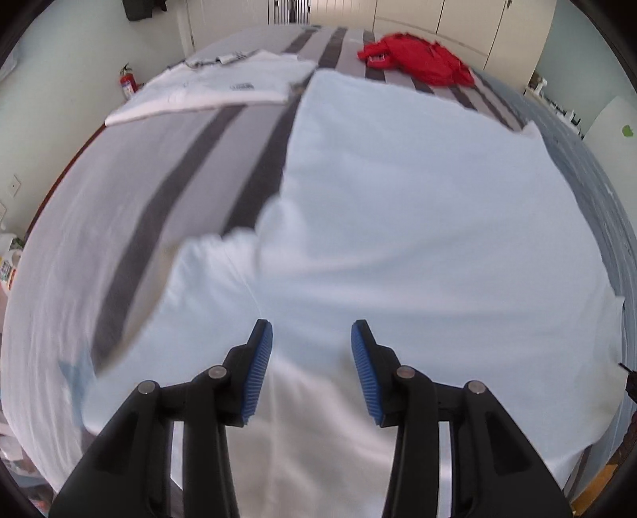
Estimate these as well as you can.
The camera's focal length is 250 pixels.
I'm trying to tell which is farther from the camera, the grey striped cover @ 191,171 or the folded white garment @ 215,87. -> The folded white garment.
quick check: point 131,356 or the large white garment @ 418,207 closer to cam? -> Point 131,356.
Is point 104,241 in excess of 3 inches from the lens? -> Yes.
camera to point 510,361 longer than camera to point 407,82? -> No.
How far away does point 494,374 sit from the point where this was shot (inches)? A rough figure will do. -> About 6 inches.
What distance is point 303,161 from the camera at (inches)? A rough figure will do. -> About 9 inches.
